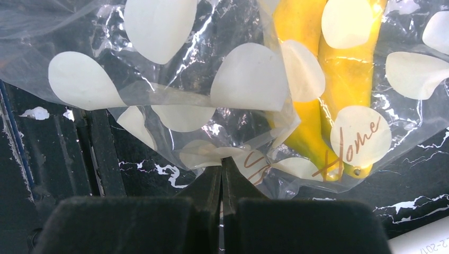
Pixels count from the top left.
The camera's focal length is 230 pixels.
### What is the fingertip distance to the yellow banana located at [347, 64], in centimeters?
9.1 cm

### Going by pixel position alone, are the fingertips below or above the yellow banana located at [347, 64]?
below

